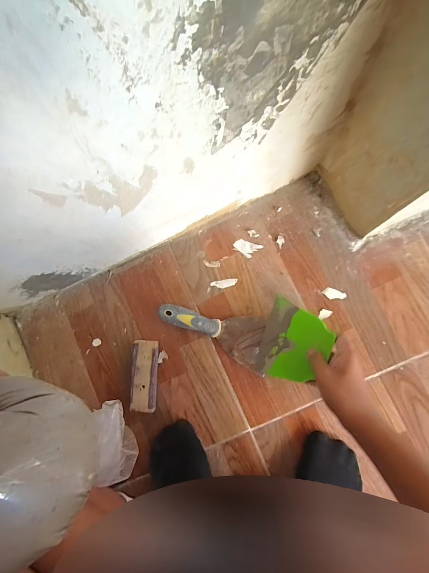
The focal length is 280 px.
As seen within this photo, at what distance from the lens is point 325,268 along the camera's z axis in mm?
486

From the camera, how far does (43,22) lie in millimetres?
153

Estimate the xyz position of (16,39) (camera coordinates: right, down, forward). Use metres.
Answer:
(-0.110, -0.137, 0.155)

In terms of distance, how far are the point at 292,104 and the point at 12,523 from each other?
38.5cm

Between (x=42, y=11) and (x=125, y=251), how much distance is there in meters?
0.350

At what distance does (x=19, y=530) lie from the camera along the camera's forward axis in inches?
4.30

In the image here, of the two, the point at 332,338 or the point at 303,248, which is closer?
the point at 332,338

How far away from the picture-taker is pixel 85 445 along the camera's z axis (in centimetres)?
13.6

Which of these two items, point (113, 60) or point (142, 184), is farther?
point (142, 184)

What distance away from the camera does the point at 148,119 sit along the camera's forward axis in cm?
24.2

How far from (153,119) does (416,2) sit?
0.762 ft

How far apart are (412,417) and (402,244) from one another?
282 mm

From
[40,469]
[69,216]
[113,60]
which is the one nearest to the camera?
[40,469]

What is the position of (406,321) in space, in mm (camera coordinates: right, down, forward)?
(319, 59, 464)

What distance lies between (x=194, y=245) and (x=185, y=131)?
0.250m

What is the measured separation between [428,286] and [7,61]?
582 millimetres

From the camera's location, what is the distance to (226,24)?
0.634 feet

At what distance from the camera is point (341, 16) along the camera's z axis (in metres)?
0.225

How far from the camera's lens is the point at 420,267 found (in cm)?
47.0

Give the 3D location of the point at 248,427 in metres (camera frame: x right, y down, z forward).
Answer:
(0.058, 0.238, 0.472)

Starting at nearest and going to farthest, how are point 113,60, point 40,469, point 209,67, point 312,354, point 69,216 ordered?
1. point 40,469
2. point 113,60
3. point 209,67
4. point 69,216
5. point 312,354

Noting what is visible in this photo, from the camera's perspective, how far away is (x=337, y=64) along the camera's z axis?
27.4 cm

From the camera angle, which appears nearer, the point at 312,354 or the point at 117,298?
the point at 312,354
